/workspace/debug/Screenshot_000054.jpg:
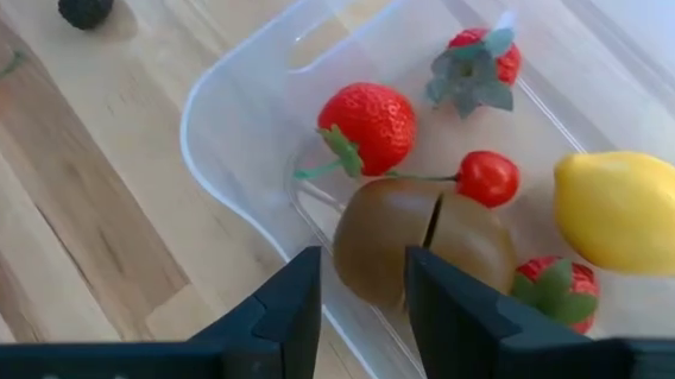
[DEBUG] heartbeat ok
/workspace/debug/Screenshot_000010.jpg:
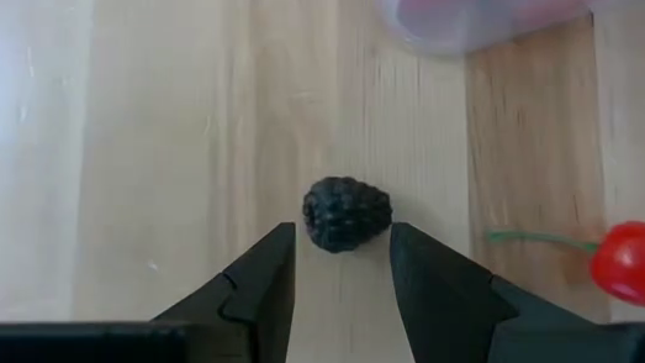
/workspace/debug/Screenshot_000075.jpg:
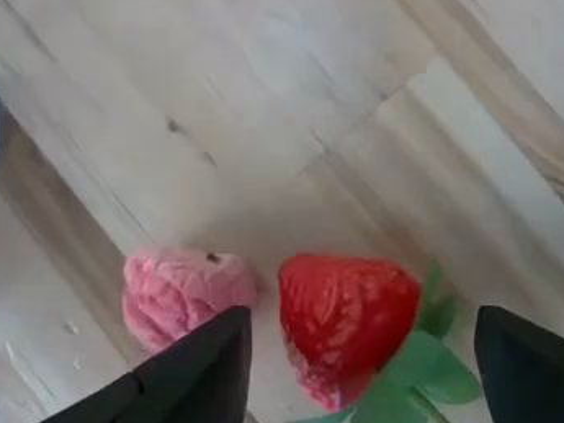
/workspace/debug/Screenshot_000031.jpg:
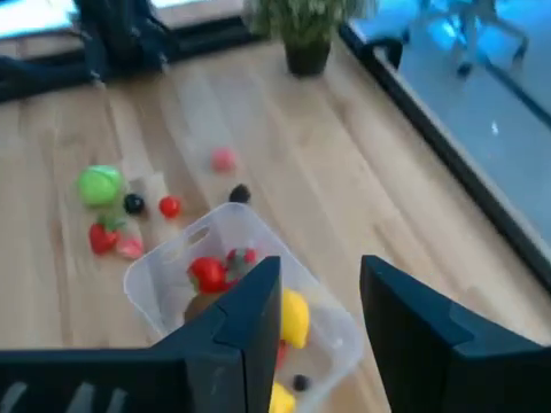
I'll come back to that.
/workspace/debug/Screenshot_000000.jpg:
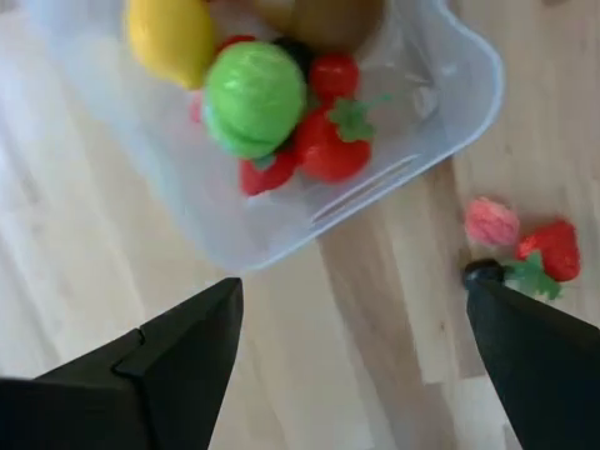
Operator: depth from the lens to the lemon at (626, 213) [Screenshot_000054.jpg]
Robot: 0.136 m
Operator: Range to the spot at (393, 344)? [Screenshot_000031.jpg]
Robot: 0.081 m
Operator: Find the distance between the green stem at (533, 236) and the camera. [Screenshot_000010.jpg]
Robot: 0.128 m
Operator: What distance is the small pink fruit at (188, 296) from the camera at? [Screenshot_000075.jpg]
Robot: 0.107 m
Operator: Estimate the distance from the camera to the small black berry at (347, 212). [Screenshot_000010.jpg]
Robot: 0.120 m
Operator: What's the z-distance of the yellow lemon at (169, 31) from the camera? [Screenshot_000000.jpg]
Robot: 0.194 m
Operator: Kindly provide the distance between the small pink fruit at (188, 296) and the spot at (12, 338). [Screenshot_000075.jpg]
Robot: 0.061 m
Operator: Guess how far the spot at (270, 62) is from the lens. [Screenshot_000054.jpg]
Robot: 0.194 m
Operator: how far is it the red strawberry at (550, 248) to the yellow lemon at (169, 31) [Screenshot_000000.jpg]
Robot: 0.214 m
